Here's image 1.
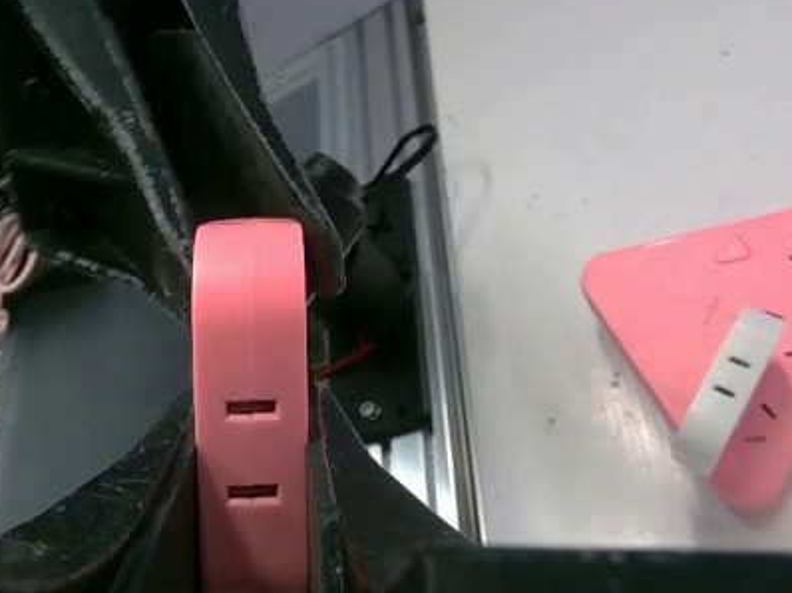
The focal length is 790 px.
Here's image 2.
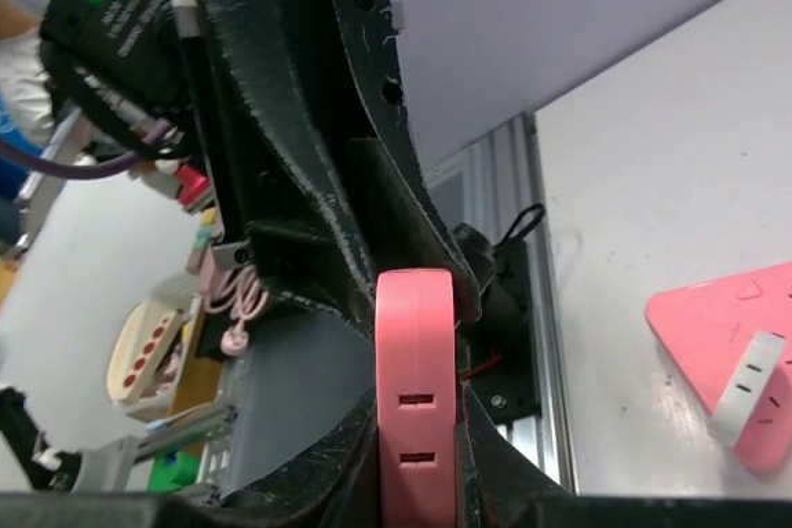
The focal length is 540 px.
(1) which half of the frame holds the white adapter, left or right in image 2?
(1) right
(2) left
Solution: 1
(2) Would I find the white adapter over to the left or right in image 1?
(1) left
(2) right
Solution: 2
